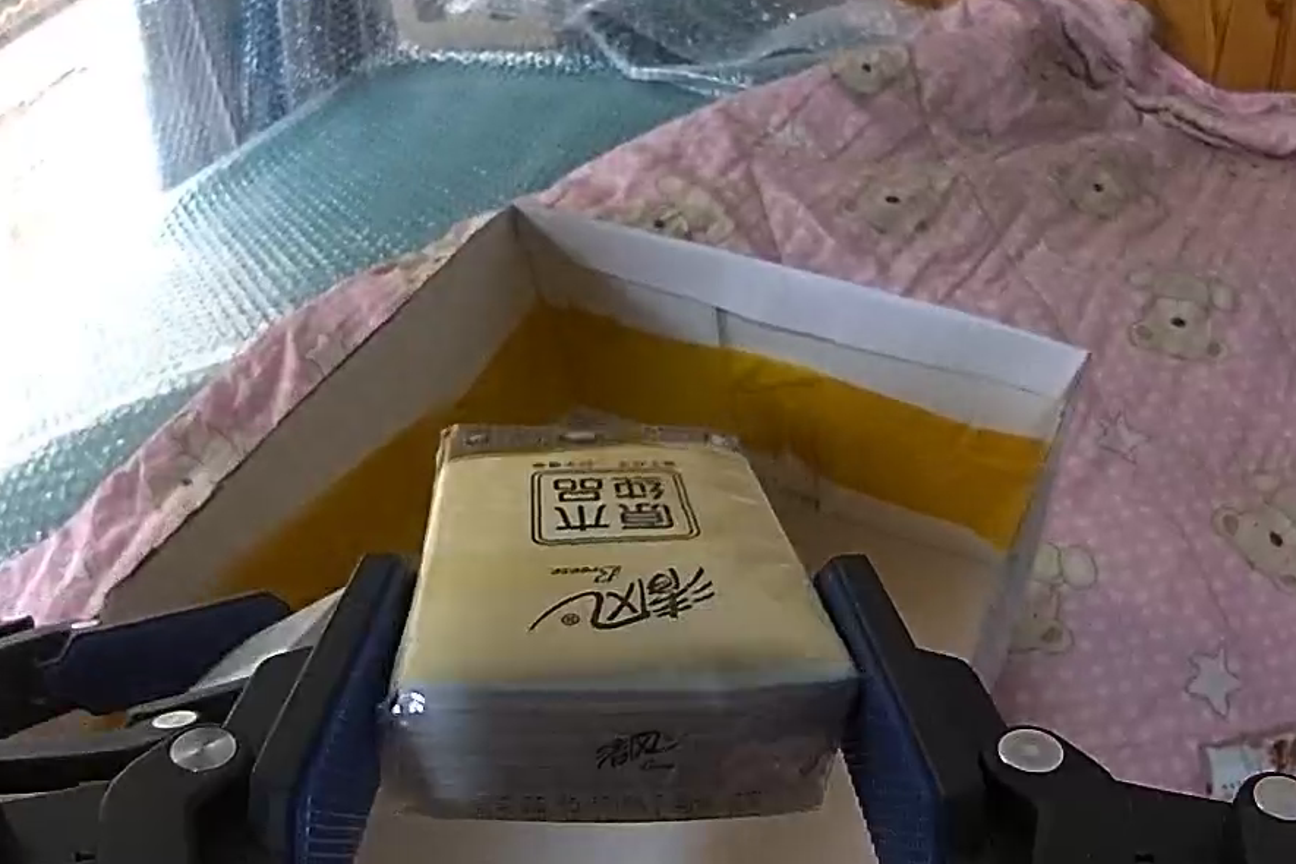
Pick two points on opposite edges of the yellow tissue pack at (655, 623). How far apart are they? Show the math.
Actual span ≈ 5.0 cm
Edge pixels: (407, 623), (829, 623)
Apparent span = 829 − 407 = 422 px
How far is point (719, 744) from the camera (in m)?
0.095
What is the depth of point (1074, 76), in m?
0.531
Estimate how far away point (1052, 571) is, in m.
0.320
